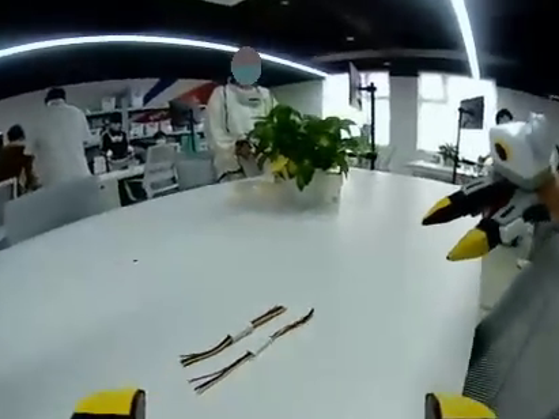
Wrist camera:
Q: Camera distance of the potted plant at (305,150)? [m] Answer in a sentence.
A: The potted plant at (305,150) has a depth from the camera of 0.844 metres.
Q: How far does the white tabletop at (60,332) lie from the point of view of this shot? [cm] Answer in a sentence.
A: Seen from the camera, the white tabletop at (60,332) lies at a depth of 29.8 centimetres.
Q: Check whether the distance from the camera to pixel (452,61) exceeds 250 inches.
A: no
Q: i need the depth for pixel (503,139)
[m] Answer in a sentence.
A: The distance between the lens and pixel (503,139) is 0.240 metres.
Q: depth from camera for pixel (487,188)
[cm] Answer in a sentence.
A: From the viewpoint of this photo, pixel (487,188) is 28.8 centimetres away.
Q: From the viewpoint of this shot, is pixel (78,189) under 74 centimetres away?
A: no
